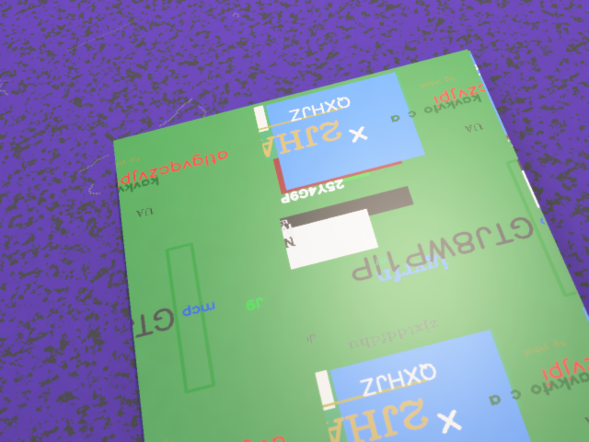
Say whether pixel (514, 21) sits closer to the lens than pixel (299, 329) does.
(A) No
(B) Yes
(A)
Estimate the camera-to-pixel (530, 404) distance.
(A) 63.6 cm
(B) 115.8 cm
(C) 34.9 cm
(C)
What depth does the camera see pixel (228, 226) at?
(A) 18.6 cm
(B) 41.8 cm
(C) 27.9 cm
(B)
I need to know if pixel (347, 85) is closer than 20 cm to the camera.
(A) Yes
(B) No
(B)
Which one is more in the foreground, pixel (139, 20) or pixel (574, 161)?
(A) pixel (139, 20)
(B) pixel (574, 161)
(B)
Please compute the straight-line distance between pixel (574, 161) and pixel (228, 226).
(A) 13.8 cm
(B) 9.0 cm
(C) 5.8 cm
(A)
